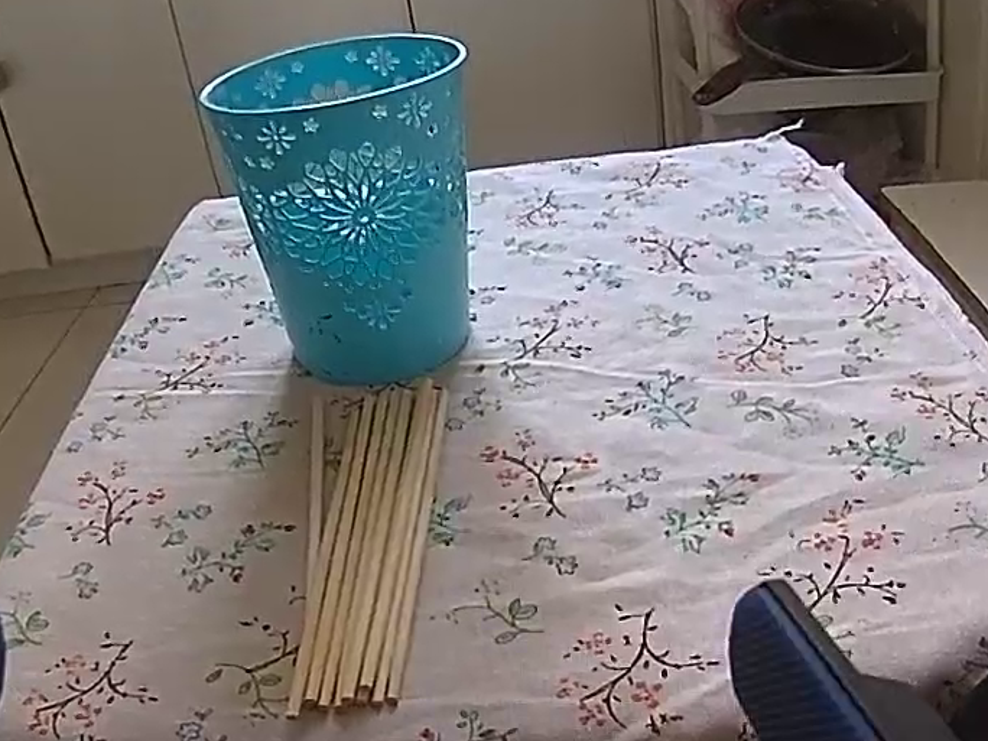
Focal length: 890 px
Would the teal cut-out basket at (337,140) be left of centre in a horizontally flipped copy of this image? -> no
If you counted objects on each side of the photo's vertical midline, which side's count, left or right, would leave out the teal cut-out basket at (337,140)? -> right
